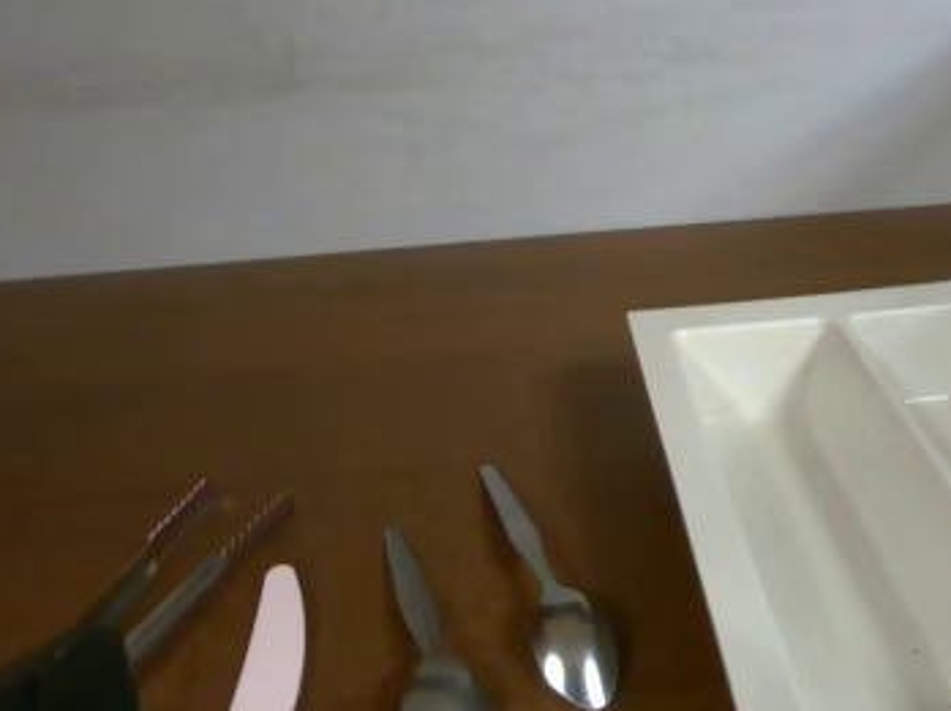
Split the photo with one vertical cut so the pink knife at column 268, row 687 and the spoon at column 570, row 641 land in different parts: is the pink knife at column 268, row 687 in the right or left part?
Left
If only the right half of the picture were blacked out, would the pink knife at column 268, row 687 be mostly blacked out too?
No
